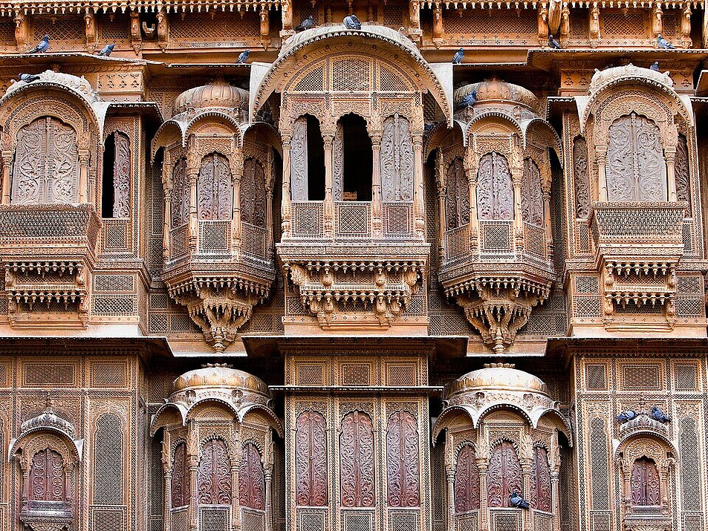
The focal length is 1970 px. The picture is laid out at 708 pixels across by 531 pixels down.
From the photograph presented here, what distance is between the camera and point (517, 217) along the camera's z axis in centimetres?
2420

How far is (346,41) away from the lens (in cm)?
2428

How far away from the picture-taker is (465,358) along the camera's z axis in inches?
952

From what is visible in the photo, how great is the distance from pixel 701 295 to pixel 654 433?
1850 mm

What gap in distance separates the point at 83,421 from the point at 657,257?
7083 millimetres

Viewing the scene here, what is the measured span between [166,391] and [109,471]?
142 cm

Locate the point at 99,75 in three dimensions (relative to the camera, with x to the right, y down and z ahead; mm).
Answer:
(-3218, -2402, 24930)

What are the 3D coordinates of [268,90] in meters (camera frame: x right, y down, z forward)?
(-1.05, -2.16, 24.28)

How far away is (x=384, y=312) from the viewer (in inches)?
935

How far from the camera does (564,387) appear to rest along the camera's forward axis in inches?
951

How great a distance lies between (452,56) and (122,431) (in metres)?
6.41

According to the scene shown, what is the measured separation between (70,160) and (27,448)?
3564 mm

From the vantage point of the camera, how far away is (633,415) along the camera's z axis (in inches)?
916

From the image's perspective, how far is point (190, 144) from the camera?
24.6 metres

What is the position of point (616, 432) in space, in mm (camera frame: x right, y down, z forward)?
(3111, 1977, 23336)

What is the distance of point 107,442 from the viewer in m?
23.3

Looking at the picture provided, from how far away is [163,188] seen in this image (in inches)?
978

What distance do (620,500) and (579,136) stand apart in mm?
4630
